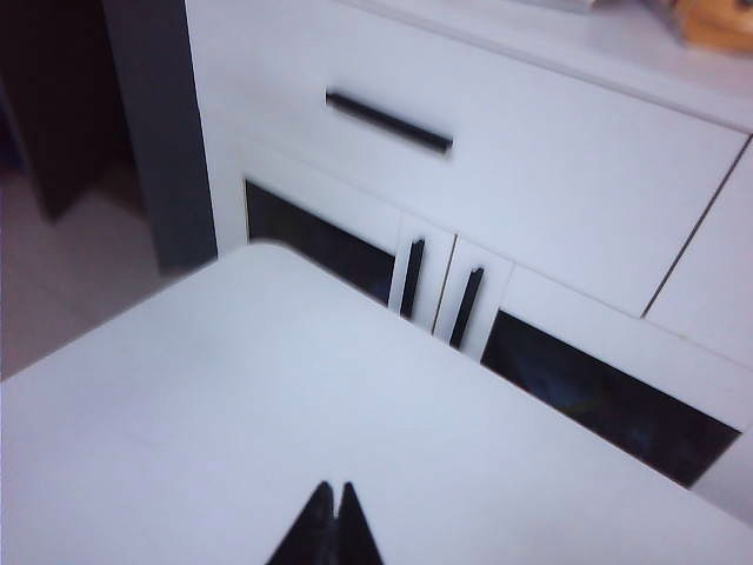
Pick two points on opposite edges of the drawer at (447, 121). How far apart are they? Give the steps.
Real size ≈ 18.2 cm
Endpoints: (416, 211), (474, 47)
Size in the image = √((474 - 416)² + (211 - 47)²) = 174 px
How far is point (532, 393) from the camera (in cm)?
63.9
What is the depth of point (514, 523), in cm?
46.3
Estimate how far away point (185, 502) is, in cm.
44.3
